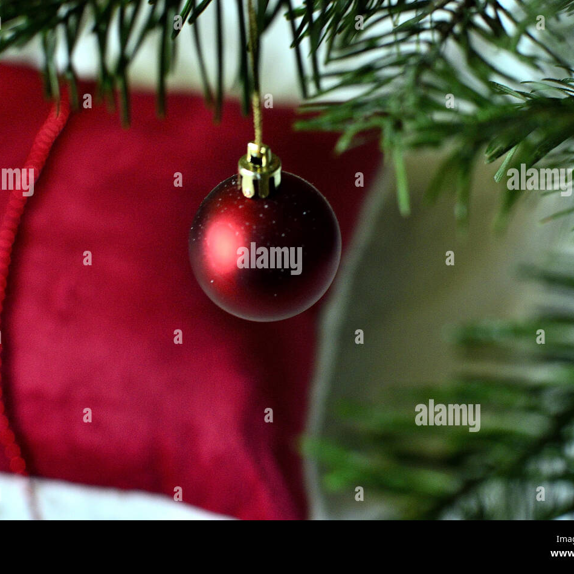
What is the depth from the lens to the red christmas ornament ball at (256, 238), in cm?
47.4
